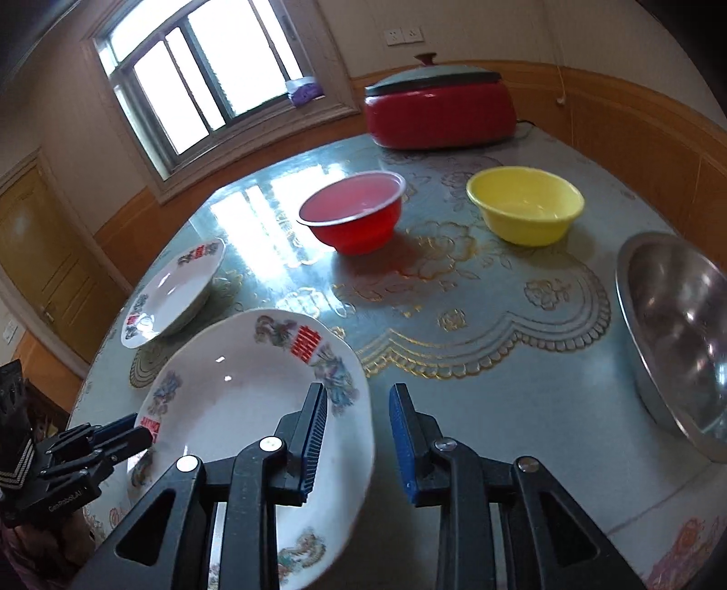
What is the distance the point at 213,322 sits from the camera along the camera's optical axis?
293 millimetres

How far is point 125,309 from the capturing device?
0.449 meters

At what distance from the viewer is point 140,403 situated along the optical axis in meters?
0.246

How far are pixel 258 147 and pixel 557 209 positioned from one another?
1.445 metres

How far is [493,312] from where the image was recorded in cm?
19.0

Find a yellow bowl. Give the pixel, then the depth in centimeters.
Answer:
(525, 204), 24.5 centimeters

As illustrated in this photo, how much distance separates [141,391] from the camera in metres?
0.259

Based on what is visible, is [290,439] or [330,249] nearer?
[290,439]

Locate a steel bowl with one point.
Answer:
(677, 336)

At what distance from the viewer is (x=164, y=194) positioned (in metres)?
1.378

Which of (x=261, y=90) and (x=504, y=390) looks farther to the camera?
(x=261, y=90)

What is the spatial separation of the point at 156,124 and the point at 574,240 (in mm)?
2125

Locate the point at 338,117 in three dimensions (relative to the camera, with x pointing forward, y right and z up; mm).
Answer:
(1081, -92, 952)

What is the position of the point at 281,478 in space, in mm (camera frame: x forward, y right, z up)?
(68, -22, -46)

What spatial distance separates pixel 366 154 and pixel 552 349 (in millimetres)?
535

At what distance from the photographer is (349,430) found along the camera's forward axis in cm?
13.4

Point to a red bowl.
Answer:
[352,213]

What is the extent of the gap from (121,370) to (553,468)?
1.666ft

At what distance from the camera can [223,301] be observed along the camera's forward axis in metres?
0.314

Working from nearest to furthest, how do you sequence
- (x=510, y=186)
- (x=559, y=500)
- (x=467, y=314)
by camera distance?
1. (x=559, y=500)
2. (x=467, y=314)
3. (x=510, y=186)
